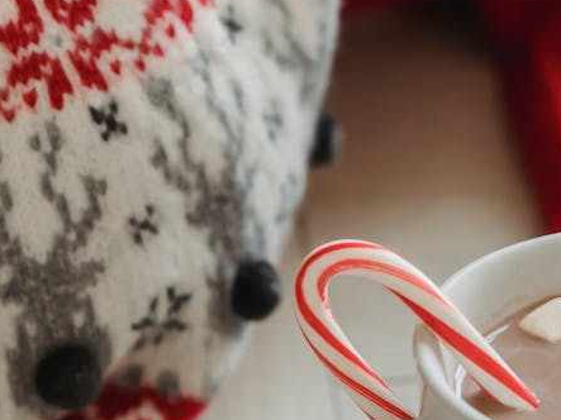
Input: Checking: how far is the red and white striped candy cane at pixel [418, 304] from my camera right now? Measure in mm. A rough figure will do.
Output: 502 millimetres
